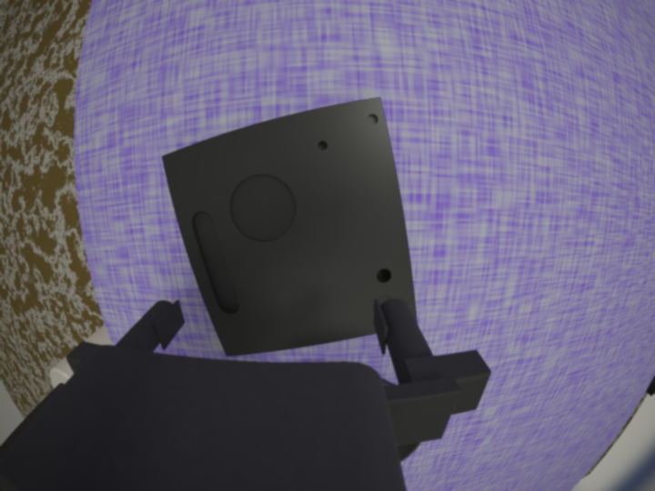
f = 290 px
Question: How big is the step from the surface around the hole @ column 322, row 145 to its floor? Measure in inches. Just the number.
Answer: 0.3

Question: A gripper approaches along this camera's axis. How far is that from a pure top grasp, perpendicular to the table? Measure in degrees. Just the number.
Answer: 15

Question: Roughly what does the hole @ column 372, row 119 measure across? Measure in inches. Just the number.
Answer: 0.3

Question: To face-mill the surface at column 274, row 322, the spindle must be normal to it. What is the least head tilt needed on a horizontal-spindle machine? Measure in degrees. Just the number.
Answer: 90

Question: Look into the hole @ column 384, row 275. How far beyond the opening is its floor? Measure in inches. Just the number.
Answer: 0.5

